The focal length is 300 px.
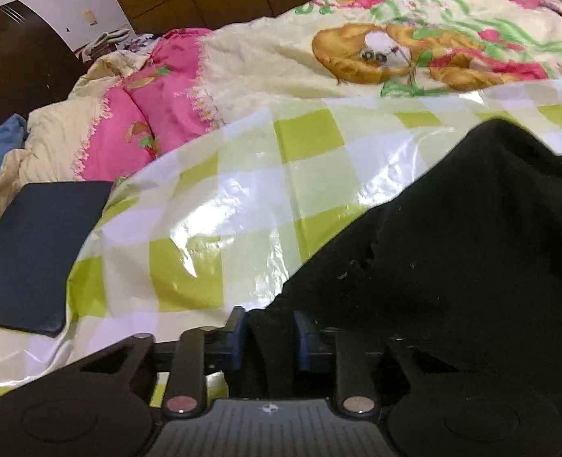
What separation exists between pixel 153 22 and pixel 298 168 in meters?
2.035

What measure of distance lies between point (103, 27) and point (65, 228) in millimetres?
1676

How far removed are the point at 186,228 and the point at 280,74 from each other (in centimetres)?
32.9

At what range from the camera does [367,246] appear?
0.158 meters

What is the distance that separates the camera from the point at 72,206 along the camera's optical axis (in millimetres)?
317

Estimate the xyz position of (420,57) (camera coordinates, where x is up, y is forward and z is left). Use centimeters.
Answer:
(24.4, 34.1, -20.0)

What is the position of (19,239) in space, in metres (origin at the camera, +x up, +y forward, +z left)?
(-0.009, 0.253, 0.311)

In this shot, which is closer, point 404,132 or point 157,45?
point 404,132

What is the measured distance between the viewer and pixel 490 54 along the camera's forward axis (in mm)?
305

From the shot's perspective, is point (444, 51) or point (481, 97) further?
point (444, 51)

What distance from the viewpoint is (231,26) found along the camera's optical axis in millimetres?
651

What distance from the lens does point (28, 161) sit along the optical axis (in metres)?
0.346

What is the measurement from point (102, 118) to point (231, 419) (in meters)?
0.517

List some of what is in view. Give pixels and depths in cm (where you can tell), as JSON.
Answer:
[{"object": "black pants", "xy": [470, 255]}, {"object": "bed", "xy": [227, 190], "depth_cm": 23.9}]

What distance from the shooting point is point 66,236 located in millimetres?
277

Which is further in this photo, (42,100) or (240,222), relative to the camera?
(42,100)

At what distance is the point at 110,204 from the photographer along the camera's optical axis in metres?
0.306

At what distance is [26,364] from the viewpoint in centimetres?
16.1
